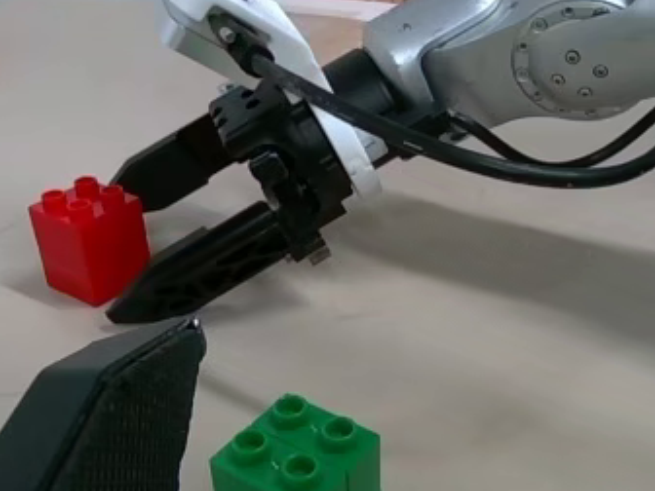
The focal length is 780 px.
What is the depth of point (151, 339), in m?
0.090
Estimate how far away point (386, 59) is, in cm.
30.1
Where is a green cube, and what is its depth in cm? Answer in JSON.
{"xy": [297, 482], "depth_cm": 17.6}
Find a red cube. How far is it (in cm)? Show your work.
Location: (88, 225)
Edge pixels: (78, 181), (109, 299)
Span in pixels = √((109 − 78)² + (299 − 181)²) = 122 px
True span ≈ 4.8 cm
Depth = focal length × true span ÷ span in pixels = 780 × 4.8 ÷ 122 = 30.7 cm
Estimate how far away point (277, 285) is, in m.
0.320
